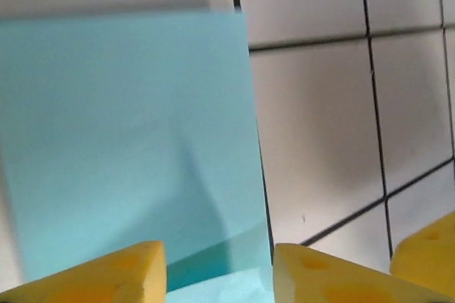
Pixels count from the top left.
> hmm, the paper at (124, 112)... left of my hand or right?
left
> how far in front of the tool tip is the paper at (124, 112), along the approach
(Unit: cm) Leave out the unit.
5.9
